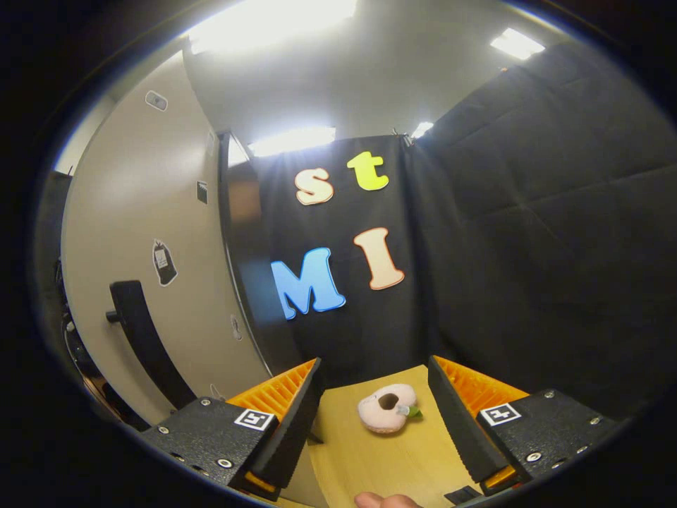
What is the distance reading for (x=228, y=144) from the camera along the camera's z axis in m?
0.41

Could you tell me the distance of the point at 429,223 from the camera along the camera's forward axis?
918 millimetres

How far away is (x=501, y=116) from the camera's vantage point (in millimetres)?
473

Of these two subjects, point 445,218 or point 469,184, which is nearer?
point 469,184

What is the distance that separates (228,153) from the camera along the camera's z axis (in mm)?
407

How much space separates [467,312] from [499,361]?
27.0 cm

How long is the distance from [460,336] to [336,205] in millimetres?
864

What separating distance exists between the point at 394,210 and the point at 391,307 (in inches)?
19.77

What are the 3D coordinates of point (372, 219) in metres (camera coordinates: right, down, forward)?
(0.154, -0.179, 1.012)

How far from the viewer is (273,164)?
1.12m

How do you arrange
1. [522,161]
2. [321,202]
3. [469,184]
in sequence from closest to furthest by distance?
1. [522,161]
2. [469,184]
3. [321,202]

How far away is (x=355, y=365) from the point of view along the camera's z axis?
2.734 feet

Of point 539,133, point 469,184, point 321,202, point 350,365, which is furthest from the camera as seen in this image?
point 321,202

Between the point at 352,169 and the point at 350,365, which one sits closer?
the point at 350,365

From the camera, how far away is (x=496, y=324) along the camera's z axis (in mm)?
612

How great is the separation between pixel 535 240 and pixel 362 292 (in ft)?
2.28

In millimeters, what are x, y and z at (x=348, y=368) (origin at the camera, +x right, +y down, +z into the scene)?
(26, 544, 830)

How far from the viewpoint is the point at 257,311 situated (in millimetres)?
432

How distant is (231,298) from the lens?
375 millimetres

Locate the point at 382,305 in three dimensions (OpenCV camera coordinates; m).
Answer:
(0.180, 0.243, 0.901)

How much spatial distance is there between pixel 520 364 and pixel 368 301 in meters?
0.68

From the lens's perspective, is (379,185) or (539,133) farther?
(379,185)

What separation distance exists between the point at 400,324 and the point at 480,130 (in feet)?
3.13
